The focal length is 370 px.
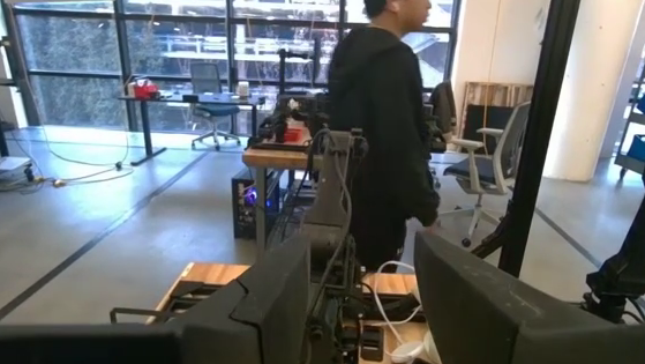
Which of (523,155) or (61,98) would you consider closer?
(523,155)

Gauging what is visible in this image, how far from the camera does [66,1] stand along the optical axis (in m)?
4.468

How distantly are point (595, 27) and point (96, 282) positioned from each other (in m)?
4.904

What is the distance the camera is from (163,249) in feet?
8.841

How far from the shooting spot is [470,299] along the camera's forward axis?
0.073 meters

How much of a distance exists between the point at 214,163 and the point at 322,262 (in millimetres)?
4255

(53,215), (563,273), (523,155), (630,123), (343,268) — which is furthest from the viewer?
(630,123)

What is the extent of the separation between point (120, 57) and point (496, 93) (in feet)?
15.528

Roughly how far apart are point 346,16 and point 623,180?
13.044 feet

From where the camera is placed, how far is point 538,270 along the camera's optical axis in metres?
2.608

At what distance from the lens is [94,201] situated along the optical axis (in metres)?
3.426

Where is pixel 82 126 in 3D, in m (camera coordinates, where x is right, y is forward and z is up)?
(-3.137, 4.928, 0.727)

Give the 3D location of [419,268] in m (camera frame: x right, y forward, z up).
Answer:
(0.027, 0.102, -0.024)

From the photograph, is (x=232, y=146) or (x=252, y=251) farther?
(x=232, y=146)

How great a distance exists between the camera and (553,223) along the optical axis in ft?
10.904

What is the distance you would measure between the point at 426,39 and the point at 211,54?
269.8 centimetres

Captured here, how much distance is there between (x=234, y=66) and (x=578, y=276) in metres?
4.183

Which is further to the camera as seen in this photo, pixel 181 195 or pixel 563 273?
pixel 181 195

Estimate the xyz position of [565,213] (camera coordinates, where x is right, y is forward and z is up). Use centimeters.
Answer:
(236.9, 354.6, -30.2)

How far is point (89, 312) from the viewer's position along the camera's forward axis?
206.6 centimetres

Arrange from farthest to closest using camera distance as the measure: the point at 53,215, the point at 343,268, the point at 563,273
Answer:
the point at 53,215 > the point at 563,273 > the point at 343,268

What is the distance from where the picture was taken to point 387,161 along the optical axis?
1194 mm

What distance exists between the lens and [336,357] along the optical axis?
496 millimetres
